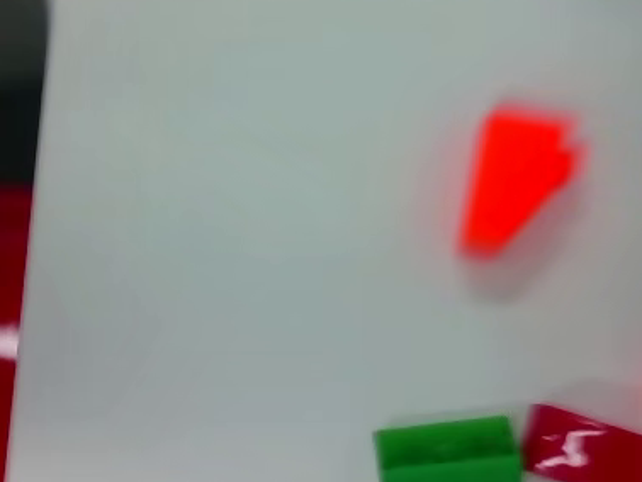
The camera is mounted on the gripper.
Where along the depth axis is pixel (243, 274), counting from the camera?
0.247 meters
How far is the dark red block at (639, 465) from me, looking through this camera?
0.227 meters
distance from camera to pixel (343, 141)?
0.251 meters
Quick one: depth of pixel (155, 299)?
0.247 meters
